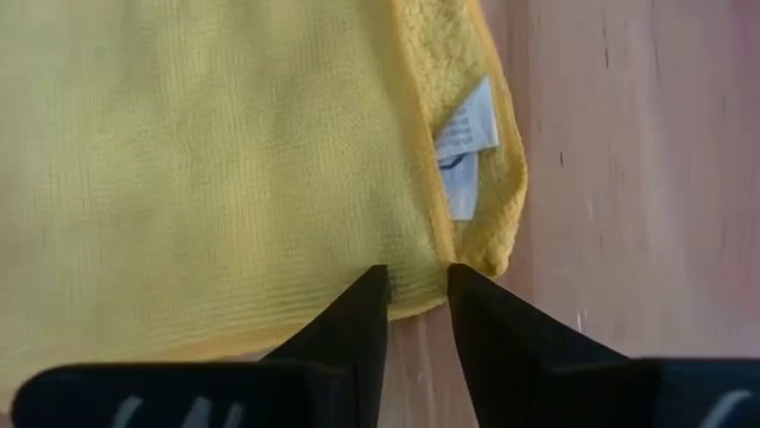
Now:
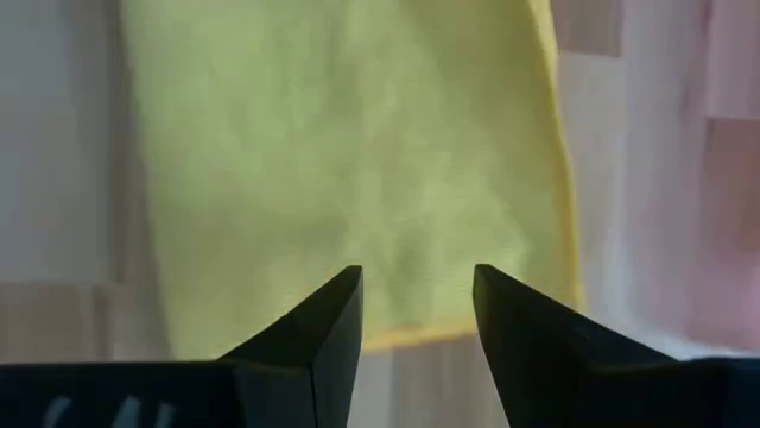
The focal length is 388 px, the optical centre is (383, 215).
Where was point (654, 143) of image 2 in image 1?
[697, 45]
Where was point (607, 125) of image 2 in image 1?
[616, 32]
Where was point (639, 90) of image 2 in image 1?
out of view
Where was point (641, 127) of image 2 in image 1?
[672, 27]
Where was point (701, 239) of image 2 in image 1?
out of view
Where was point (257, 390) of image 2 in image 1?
on the gripper
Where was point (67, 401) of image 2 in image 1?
on the gripper
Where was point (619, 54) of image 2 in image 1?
out of view
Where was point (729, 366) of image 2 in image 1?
on the gripper
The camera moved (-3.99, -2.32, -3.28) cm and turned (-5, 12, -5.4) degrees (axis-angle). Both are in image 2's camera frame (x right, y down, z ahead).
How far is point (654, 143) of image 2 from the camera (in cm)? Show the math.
In image 1: (697, 45)
Lens distortion: small
Corrected for the turn = (697, 45) rotated by (5, -12, 5.4) degrees = (603, 54)
Shift in y = 54 - 143 = -89 px
Pixels from centre = 54 - 215 = -161 px
Depth = (focal length * move down - pixels from centre * move ahead) / shift = (388 * (-2.32) - (-161) * (-3.28)) / (-89) = (-900.16 - 528.08) / (-89) = -1428.24 / (-89) = 16.0 cm
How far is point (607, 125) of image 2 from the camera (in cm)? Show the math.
In image 1: (616, 32)
Lens distortion: small
Corrected for the turn = (616, 32) rotated by (5, -12, 5.4) degrees = (540, 28)
Shift in y = 28 - 125 = -97 px
Pixels from centre = 28 - 215 = -187 px
Depth = (focal length * move down - pixels from centre * move ahead) / shift = (388 * (-2.32) - (-187) * (-3.28)) / (-97) = (-900.16 - 613.36) / (-97) = -1513.52 / (-97) = 15.6 cm
